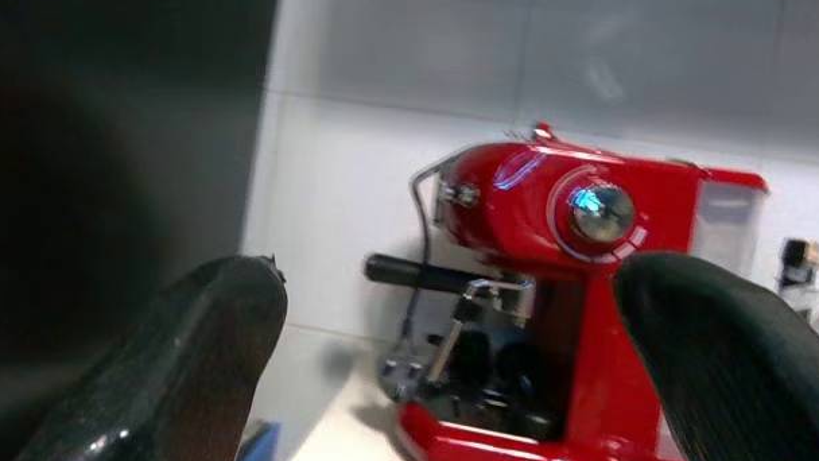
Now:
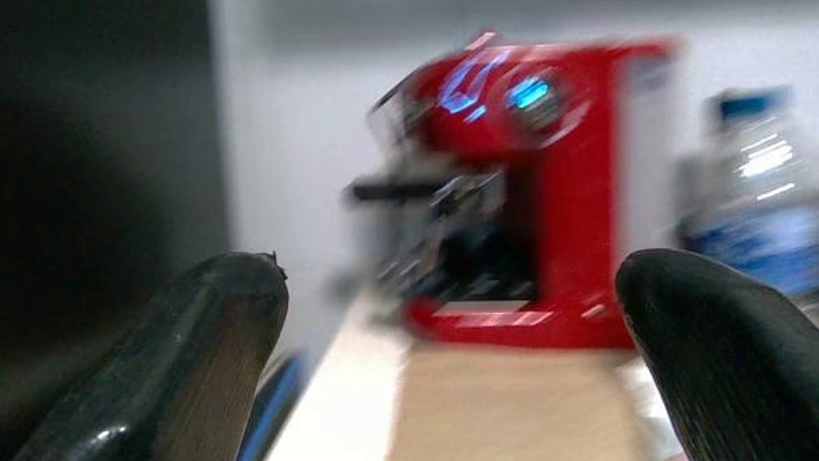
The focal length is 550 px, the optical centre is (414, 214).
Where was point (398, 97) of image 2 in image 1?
[443, 176]
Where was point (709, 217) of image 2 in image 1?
hidden
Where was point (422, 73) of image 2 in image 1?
[475, 157]
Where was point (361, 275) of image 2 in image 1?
[361, 357]
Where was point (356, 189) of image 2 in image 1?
[376, 263]
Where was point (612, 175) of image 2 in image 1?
hidden
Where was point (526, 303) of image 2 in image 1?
[541, 441]
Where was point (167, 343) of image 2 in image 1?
on the gripper
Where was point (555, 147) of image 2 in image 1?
[608, 270]
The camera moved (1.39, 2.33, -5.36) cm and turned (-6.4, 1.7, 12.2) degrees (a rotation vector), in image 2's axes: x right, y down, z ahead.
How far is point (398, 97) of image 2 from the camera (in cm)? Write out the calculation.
In image 1: (443, 176)
Lens distortion: small
With the camera's turn undone = (443, 176) rotated by (6.4, -1.7, -12.2) degrees = (412, 110)
Parallax in x = 412 - 398 = 14 px
Pixels from centre = 412 - 414 = -2 px
Depth = (focal length * move right - pixels from centre * move ahead) / parallax = (550 * 1.39 - (-2) * (-5.36)) / 14 = (764.5 - 10.72) / 14 = 753.78 / 14 = 53.8 cm
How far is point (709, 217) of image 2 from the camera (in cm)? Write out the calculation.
In image 1: hidden, so can't triangulate
Depth by eye ≈ 32.7 cm
